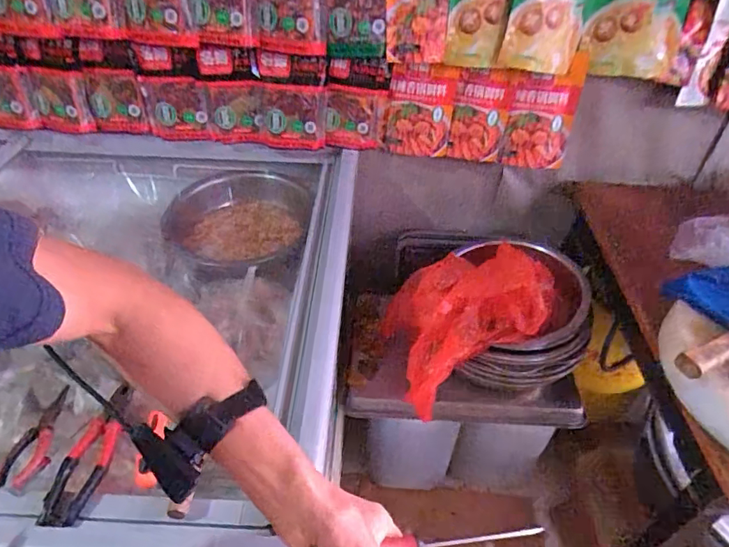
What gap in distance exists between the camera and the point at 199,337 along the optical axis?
43.2 cm

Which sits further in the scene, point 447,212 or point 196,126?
point 447,212

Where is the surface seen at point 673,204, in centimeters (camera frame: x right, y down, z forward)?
(81.9, -18.3, 131.1)

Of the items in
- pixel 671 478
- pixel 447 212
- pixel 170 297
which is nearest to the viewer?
pixel 170 297

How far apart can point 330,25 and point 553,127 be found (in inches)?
21.68

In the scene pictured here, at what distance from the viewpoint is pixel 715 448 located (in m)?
0.740

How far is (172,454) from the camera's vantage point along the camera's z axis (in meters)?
0.425

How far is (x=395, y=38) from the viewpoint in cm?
107.6

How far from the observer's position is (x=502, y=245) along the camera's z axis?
118.2 centimetres

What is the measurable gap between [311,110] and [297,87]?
63mm

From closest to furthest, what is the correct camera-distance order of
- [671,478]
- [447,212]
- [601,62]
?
[601,62] → [671,478] → [447,212]

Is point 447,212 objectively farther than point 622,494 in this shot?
Yes

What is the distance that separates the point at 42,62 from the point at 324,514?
1.240 m

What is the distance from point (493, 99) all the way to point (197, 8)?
676 mm

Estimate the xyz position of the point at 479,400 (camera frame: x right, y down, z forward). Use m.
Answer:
(0.264, 0.293, 1.140)

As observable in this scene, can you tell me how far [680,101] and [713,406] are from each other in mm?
683

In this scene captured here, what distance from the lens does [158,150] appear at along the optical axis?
1251 mm

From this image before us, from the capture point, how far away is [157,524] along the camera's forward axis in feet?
1.958

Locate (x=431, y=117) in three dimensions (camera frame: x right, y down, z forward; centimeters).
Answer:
(16.1, -37.4, 118.5)

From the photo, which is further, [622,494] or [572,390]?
[622,494]

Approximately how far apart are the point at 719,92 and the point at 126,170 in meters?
1.384

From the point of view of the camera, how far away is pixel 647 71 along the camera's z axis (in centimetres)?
101.5

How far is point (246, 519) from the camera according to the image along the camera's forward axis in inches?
23.76
